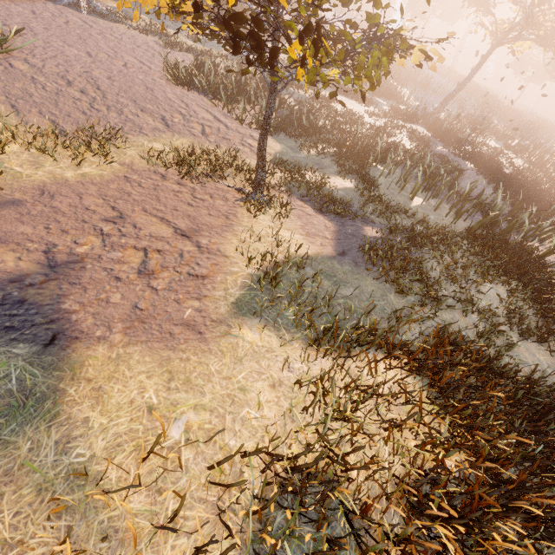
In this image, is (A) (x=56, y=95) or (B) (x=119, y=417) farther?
(A) (x=56, y=95)

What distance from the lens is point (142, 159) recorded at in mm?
7449

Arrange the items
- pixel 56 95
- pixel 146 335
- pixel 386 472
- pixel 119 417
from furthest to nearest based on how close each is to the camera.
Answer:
pixel 56 95
pixel 146 335
pixel 386 472
pixel 119 417

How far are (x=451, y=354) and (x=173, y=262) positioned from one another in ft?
15.8

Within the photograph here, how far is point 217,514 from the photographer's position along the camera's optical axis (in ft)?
7.15

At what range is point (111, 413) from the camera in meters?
2.60

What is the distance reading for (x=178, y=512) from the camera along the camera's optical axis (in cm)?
196

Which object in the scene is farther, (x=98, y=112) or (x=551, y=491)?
(x=98, y=112)

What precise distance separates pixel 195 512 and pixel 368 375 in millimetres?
2544

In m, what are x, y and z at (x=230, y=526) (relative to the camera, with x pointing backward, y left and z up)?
(-2.19, 0.37, -1.96)

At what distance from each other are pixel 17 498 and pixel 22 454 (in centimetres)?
31

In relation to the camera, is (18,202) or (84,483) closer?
(84,483)

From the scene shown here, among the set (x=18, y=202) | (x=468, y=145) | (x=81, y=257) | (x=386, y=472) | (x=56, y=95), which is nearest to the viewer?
(x=386, y=472)

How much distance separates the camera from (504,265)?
795 centimetres

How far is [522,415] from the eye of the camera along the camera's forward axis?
4.41 m

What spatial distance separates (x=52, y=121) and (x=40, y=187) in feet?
11.2

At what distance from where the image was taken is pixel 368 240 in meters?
6.91

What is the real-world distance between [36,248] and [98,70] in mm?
9252

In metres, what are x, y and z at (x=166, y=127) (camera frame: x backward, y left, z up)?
(-8.96, 3.60, 4.83)

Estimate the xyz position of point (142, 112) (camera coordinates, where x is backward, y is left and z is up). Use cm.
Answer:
(-903, 439, 538)

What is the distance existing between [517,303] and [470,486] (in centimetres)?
609

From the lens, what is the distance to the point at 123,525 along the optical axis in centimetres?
204

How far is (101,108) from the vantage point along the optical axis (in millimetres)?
8406
